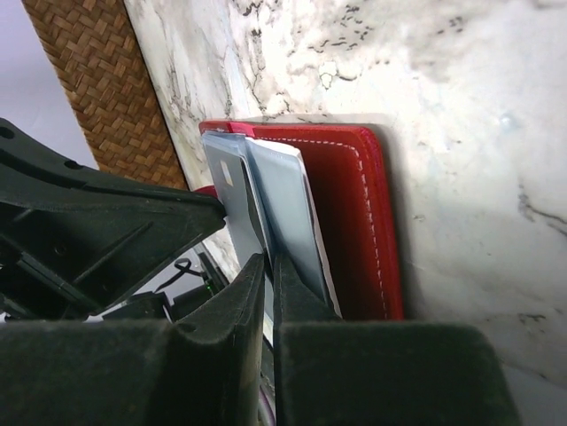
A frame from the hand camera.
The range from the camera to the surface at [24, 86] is 21.4 in.
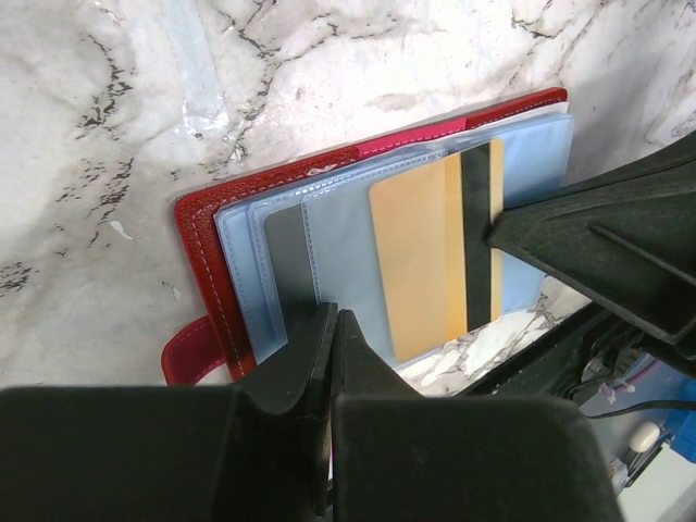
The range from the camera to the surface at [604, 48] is 7.0 in.
